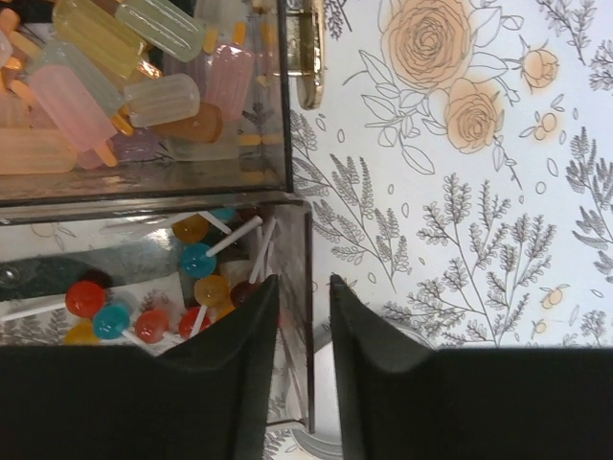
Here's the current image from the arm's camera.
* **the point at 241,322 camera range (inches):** 4
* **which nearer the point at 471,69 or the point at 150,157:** point at 150,157
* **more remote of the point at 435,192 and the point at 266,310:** point at 435,192
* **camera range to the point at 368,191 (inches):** 7
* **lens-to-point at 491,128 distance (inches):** 7
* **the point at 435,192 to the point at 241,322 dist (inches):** 5
